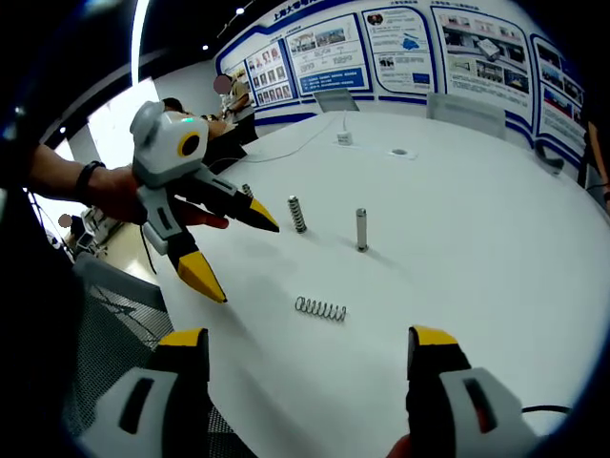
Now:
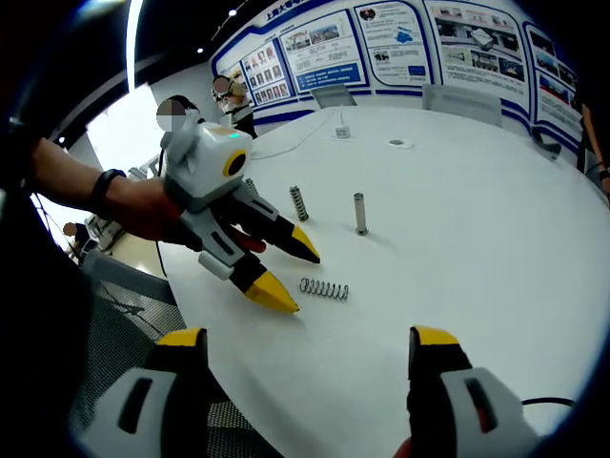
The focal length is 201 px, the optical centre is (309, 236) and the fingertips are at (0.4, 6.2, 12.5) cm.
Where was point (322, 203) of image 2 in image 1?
[322, 215]
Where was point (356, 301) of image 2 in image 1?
[354, 320]
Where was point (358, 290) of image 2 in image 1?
[356, 310]
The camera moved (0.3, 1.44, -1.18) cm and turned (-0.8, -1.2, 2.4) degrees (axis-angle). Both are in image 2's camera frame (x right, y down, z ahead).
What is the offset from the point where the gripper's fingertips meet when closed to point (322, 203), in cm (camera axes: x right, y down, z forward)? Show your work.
Same point in image 1: (322, 215)
Lens distortion: small
Corrected for the turn = (322, 215) rotated by (0.8, 1.2, -2.4) degrees = (325, 212)
Shift in y = 212 − 203 = 9 px, too small to triangulate
Depth by eye ≈ 33.2 cm
Right of the camera ≈ 2.3 cm
Down from the camera ≈ -5.5 cm
From the fingertips = (right, down, depth) − fingertips = (2.3, -5.5, 33.2) − (0.4, 6.2, 12.5) = (1.9, -11.7, 20.7) cm
Would closing now pinch that exact spot? no
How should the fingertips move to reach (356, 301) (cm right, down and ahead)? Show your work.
Same point in image 1: (354, 320)
Lens distortion: too large to triangulate
Depth by eye ≈ 19.5 cm
Right of the camera ≈ 4.9 cm
Down from the camera ≈ 6.6 cm
From the fingertips = (right, down, depth) − fingertips = (4.9, 6.6, 19.5) − (0.4, 6.2, 12.5) = (4.5, 0.4, 7.0) cm
Would closing now pinch that exact spot? no
